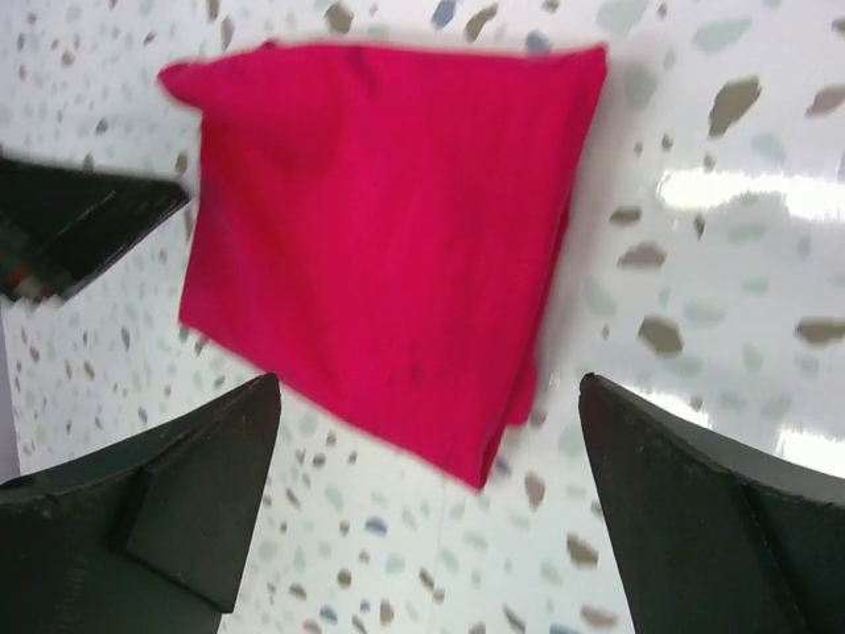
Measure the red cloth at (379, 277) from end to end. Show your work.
True span ≈ 21.4 cm
Edge pixels: (377, 436), (383, 48)
Span in the image = √((383 − 377)² + (436 − 48)²) = 388 px
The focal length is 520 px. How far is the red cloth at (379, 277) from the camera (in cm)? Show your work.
Distance = focal length × true span / span in the image = 520 × 21.4 / 388 = 28.7 cm
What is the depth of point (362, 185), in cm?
28.4
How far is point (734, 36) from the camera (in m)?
0.21
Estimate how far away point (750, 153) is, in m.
0.21
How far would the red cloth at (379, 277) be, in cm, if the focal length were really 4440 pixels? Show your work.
Distance = focal length × true span / span in the image = 4440 × 21.4 / 388 = 244.9 cm
